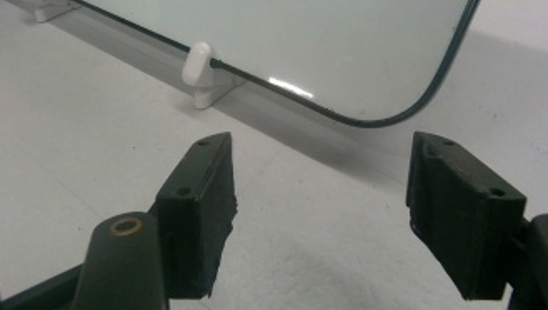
[request] Estimate the distance between the camera and the surface at (x=382, y=40). Measure in cm. A rough figure will do. Reply in plain English.
[reply] Measured from the camera, the surface at (x=382, y=40) is 15 cm away.
[request] What's the camera's distance to the surface at (x=200, y=24), in cm? A rough figure will do. Reply in plain English.
[reply] The surface at (x=200, y=24) appears at a camera distance of 19 cm.
[request] how about the surface at (x=542, y=134), is it farther than 40 cm from the camera
[reply] no
[request] The surface at (x=167, y=39) is how far from the camera, in cm? A rough figure will do. Reply in plain English.
[reply] Along the camera's viewing axis, the surface at (x=167, y=39) is 20 cm out.
